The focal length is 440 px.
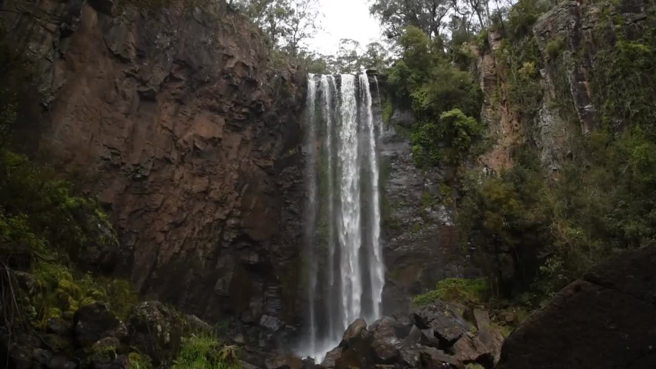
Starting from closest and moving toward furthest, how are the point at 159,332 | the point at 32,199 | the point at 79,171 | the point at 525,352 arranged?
the point at 525,352
the point at 159,332
the point at 32,199
the point at 79,171

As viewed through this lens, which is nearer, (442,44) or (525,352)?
(525,352)

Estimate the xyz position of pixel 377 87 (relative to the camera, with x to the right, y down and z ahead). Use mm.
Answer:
(2740, -5351, 24281)

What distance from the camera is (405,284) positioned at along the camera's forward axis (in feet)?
62.5

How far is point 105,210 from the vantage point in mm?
14109

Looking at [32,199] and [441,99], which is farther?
[441,99]

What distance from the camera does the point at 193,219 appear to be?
56.6 ft

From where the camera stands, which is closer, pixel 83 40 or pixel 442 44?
pixel 83 40

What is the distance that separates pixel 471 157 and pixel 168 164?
13452 millimetres

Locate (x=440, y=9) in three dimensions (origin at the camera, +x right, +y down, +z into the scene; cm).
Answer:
(788, -1222, 3069)

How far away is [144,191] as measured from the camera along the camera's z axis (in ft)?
51.0

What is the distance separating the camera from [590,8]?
18.0m

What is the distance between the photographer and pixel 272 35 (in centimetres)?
2945

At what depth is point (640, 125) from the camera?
14.7 m

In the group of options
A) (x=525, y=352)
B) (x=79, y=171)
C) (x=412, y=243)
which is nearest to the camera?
(x=525, y=352)

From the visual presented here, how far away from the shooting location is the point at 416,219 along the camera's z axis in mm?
20422

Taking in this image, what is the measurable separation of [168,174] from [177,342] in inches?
386

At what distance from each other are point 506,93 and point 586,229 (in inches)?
384

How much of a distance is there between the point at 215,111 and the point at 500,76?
13616 millimetres

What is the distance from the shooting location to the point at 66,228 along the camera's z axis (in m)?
10.4

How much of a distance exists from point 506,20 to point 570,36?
5.78 m

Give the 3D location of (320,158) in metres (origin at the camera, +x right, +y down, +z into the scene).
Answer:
(-0.38, -1.32, 22.44)

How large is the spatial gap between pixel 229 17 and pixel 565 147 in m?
15.0
